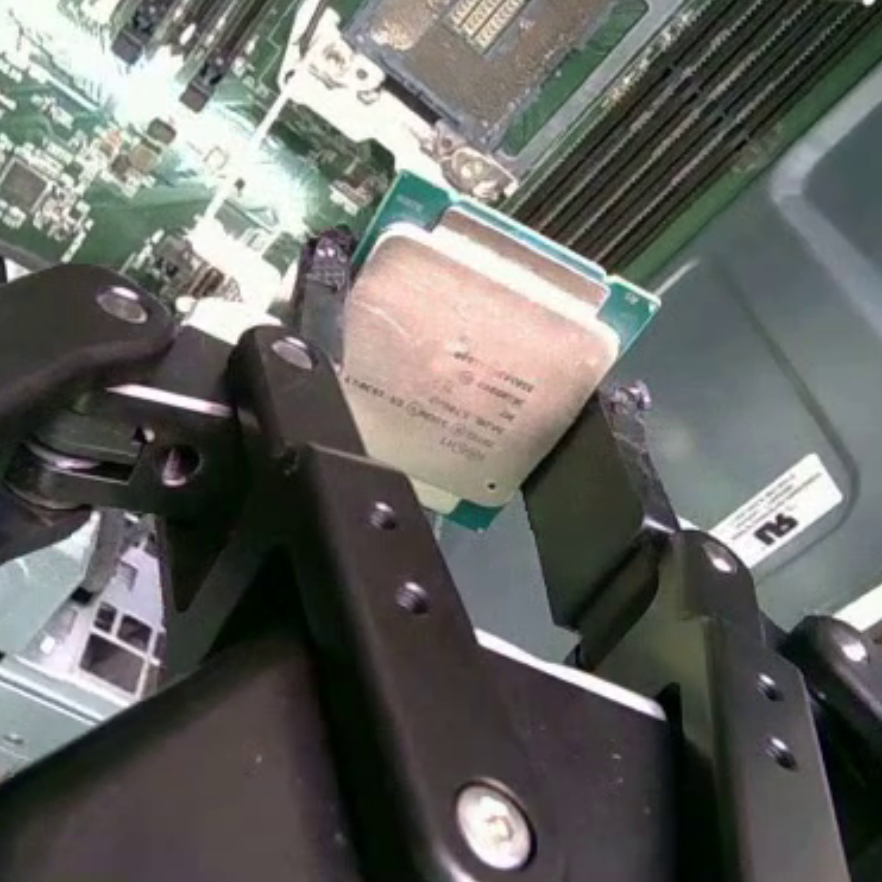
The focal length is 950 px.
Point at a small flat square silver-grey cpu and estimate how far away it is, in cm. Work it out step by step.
Position in the image: (479, 379)
Endpoints: (346, 293), (573, 419)
Span in the image = √((573 − 346)² + (419 − 293)²) = 260 px
Physical span ≈ 4.3 cm
Distance from the camera = focal length × physical span ÷ span in the image = 950 × 4.3 ÷ 260 = 15.7 cm
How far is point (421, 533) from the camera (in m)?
0.089
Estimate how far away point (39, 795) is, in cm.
5.8
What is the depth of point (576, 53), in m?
0.248
